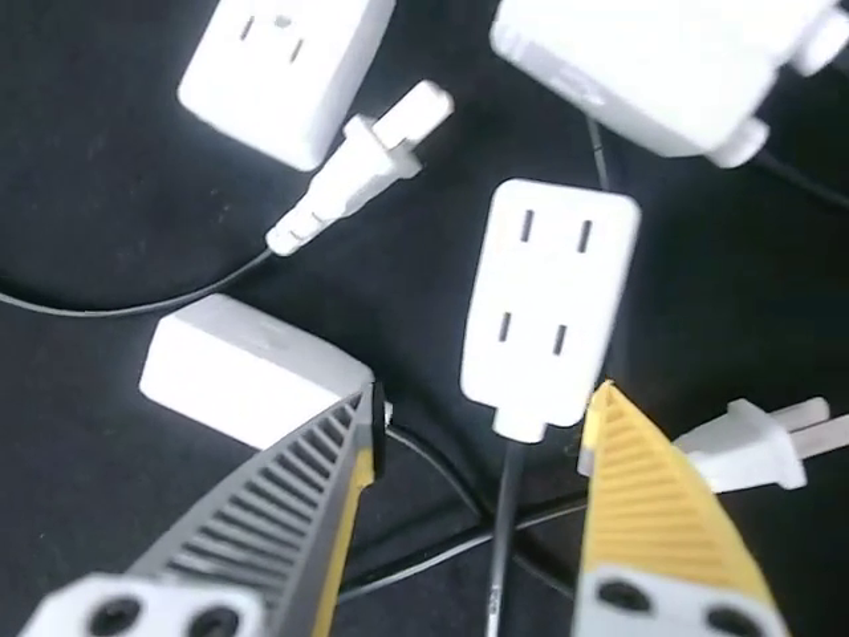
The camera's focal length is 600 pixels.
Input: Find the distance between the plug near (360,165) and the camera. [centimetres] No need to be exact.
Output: It's about 13cm away.
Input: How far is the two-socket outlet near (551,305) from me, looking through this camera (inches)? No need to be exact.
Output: Somewhere near 5in.
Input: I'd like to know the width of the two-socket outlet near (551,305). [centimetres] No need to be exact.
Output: It measures about 3cm.
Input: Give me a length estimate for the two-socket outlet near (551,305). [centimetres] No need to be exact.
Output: I'd put the two-socket outlet near (551,305) at 6cm.
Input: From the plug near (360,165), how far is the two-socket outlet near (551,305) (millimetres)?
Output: Close to 51mm.
